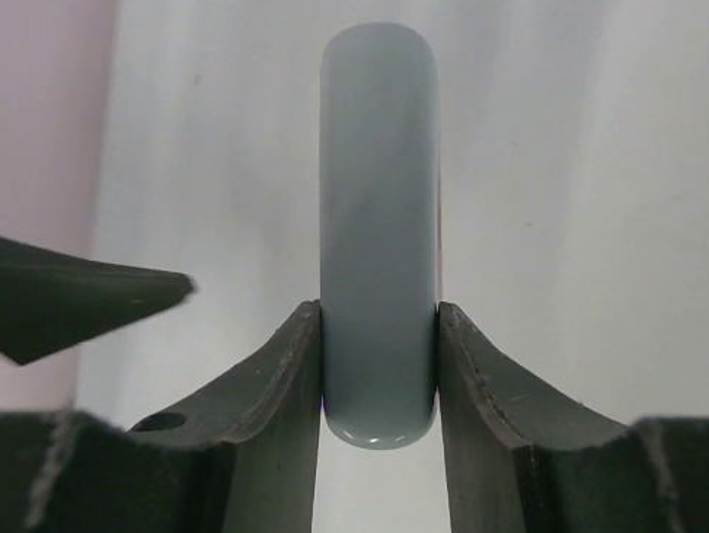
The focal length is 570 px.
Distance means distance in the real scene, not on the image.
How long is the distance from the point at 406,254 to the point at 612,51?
17.5 centimetres

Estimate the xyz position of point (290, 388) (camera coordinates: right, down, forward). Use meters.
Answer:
(-0.010, 0.019, 0.093)

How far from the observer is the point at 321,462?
1.167 feet

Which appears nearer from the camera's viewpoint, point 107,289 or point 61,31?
point 107,289

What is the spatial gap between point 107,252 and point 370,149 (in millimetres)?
404

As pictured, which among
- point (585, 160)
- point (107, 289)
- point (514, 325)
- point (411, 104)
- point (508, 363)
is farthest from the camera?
point (514, 325)

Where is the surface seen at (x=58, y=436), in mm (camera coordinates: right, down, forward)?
(-18, 10, 36)

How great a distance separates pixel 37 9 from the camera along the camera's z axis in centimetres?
44.1

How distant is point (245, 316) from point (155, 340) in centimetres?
10.3

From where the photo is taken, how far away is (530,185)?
0.269 m

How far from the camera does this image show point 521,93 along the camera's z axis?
0.882 feet

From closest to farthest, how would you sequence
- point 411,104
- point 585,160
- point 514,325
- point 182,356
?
point 411,104 < point 585,160 < point 514,325 < point 182,356

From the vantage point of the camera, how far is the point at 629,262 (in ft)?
0.807

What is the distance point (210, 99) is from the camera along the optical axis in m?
0.401

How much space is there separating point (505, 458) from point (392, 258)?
7.7 cm

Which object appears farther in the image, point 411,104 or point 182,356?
point 182,356

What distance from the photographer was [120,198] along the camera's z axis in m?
0.468

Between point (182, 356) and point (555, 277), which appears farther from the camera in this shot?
point (182, 356)

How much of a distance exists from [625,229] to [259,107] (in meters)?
0.239

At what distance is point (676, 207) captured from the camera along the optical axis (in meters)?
0.234

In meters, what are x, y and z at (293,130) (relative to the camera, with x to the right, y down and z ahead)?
(-0.039, -0.086, 0.357)

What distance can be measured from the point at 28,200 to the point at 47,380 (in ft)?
0.559

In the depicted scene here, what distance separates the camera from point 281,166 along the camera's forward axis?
0.365 m
